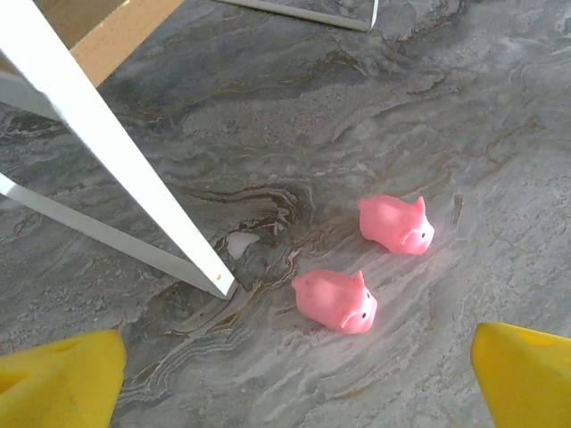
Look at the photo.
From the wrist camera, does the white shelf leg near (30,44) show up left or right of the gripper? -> left
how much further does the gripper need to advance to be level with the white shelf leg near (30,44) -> approx. 1.4 centimetres
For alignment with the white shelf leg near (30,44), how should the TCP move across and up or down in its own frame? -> left: 5.7 centimetres; up: 7.3 centimetres
